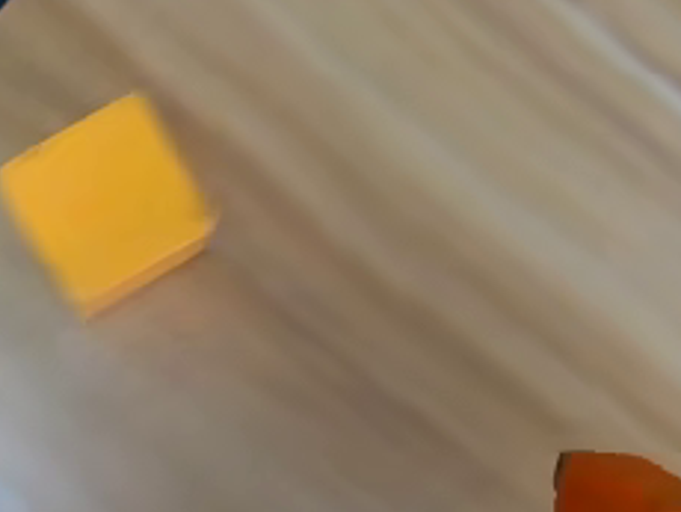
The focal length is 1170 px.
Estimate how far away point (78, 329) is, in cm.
31.4
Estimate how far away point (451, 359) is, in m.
0.322
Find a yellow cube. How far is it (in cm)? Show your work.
Location: (108, 202)
Opposite edges: (63, 131), (153, 281)
Apparent size = sqrt((153 - 63)**2 + (281 - 131)**2) = 175 px
Actual size ~ 4.1 cm
Depth = focal length * actual size / apparent size = 1170 * 4.1 / 175 = 27.4 cm
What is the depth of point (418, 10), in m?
0.323
